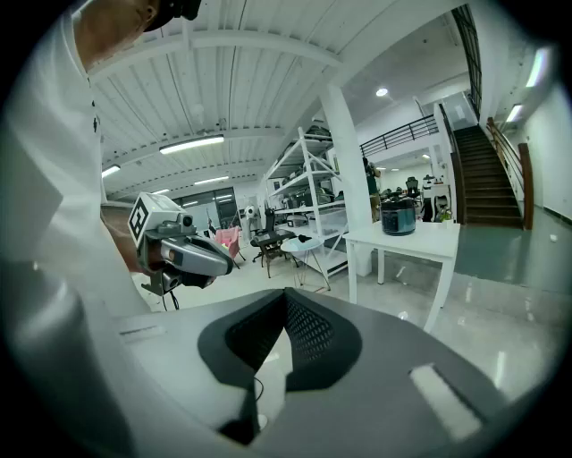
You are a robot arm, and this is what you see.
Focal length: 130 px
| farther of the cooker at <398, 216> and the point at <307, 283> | the point at <307, 283> |
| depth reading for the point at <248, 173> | 5.38m |
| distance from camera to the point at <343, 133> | 1.44m |
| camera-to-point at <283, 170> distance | 2.69m |
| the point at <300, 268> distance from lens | 2.28m |
